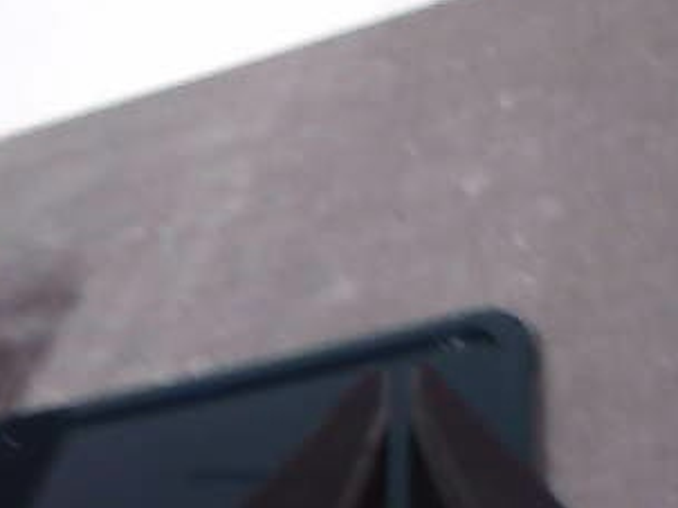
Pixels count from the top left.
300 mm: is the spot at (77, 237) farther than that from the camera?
Yep

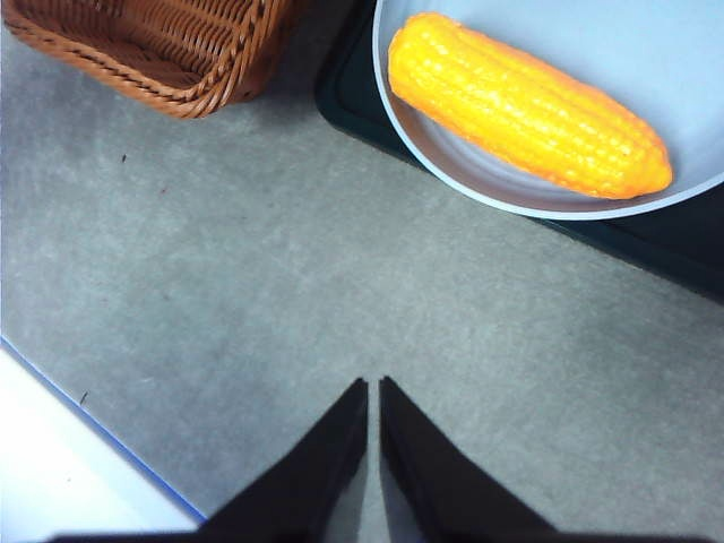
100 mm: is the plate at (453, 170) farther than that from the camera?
Yep

